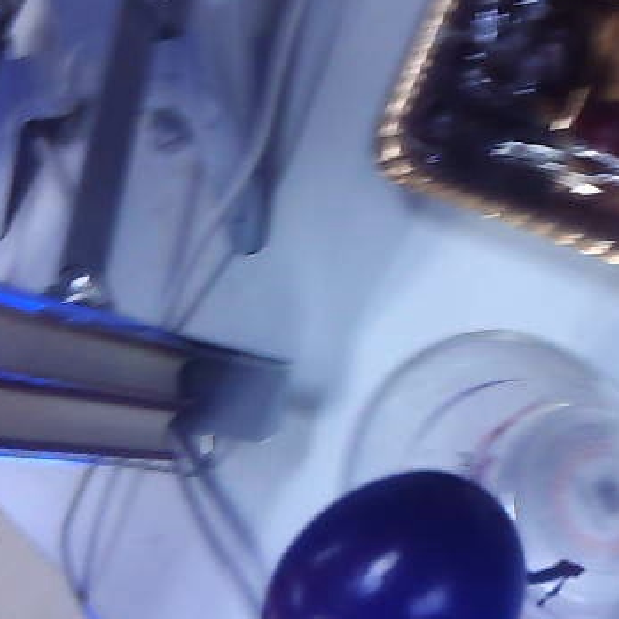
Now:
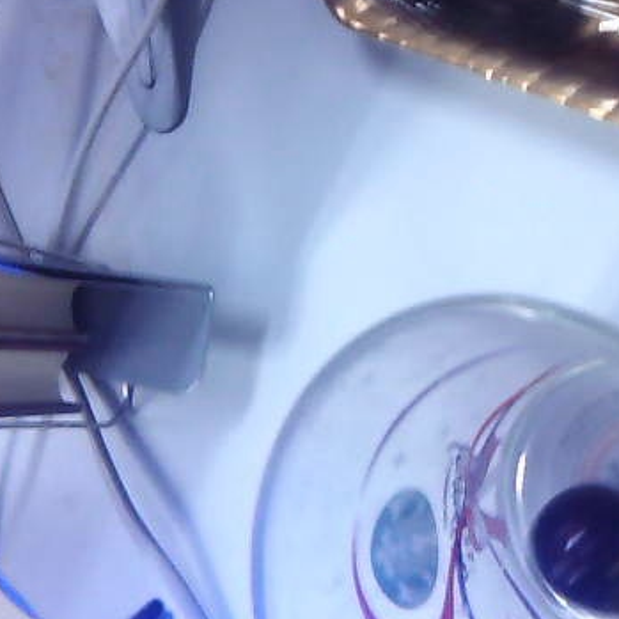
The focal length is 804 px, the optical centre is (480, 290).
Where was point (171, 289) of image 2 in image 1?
[258, 361]
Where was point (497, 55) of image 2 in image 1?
[500, 203]
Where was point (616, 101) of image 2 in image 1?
[581, 235]
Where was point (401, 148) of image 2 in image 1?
[429, 266]
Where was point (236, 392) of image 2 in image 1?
[296, 449]
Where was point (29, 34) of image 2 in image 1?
[140, 180]
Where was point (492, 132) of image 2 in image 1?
[495, 255]
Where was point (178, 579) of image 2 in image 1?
[242, 600]
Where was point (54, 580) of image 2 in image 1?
[133, 609]
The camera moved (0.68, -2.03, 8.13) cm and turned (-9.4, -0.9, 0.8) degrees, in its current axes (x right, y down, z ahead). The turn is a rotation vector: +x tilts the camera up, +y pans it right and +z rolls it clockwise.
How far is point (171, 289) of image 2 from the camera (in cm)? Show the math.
Same point in image 1: (258, 361)
Lens distortion: small
Corrected for the turn = (258, 361) rotated by (9.4, 0.9, -0.8) degrees = (272, 232)
Disparity in x = 272 − 171 = 101 px
Pixels from centre = 272 − 480 = -208 px
Depth = (focal length × move right − pixels from centre × move ahead) / disparity = (804 × 0.68 − (-208) × 8.13) / 101 = (546.72 − (-1691.04)) / 101 = 2237.76 / 101 = 22.2 cm
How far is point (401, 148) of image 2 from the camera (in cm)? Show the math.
Same point in image 1: (429, 266)
Lens distortion: small
Corrected for the turn = (429, 266) rotated by (9.4, 0.9, -0.8) degrees = (440, 133)
Disparity in x = 440 − 401 = 39 px
Pixels from centre = 440 − 480 = -40 px
Depth = (focal length × move right − pixels from centre × move ahead) / disparity = (804 × 0.68 − (-40) × 8.13) / 39 = (546.72 − (-325.2)) / 39 = 871.92 / 39 = 22.4 cm
